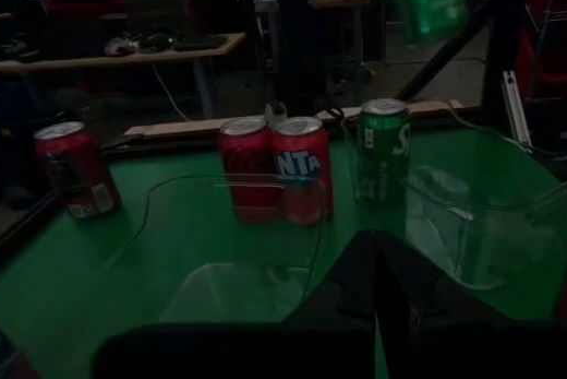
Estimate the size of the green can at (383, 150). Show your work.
Real span ≈ 13.2 cm
Edge pixels: (383, 99), (383, 201)
Span in pixels = 201 - 99 = 102 px
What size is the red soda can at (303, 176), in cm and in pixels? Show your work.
Real span ≈ 13.1 cm
Edge pixels: (298, 117), (308, 223)
Span in pixels = √((308 - 298)² + (223 - 117)²) = 106 px
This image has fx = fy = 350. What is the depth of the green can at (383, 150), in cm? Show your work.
Depth = focal length × real span / span in pixels = 350 × 13.2 / 102 = 45.3 cm
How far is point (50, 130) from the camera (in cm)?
44.5
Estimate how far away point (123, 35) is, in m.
2.36
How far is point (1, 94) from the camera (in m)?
2.31
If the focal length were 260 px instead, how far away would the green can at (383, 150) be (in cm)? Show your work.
Depth = focal length × real span / span in pixels = 260 × 13.2 / 102 = 33.6 cm
